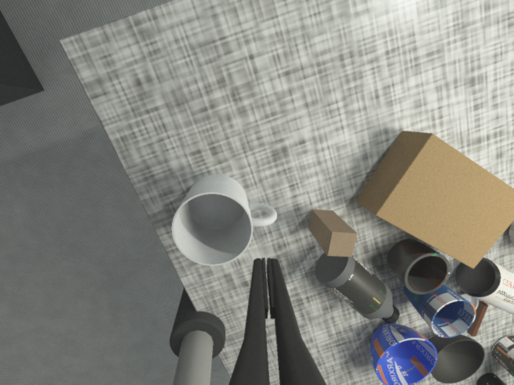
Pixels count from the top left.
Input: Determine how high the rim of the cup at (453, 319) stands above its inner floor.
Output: 73 millimetres
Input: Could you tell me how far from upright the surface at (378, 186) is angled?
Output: 0 degrees
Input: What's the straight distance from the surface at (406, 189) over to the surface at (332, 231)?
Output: 114 millimetres
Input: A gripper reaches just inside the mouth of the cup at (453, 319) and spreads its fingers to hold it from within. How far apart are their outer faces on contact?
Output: 65 millimetres
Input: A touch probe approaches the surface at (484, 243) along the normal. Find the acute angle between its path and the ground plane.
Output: 90 degrees
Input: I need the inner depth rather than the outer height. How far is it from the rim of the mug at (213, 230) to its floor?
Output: 91 millimetres
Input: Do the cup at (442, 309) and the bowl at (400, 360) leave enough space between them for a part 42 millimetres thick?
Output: no
